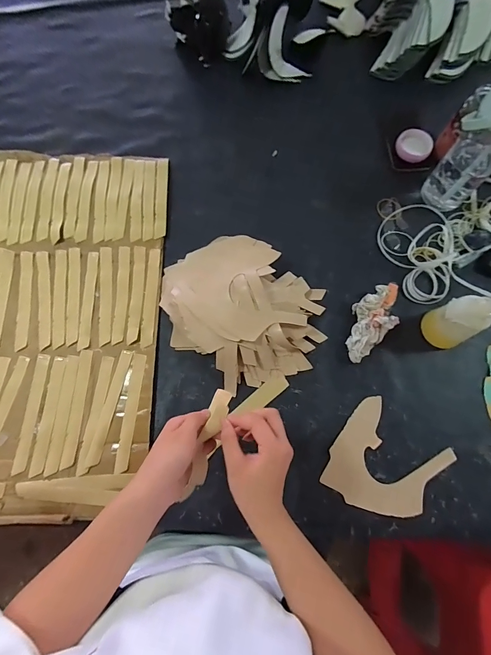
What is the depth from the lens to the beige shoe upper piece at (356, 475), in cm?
50.0
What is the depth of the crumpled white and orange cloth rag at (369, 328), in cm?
54.4
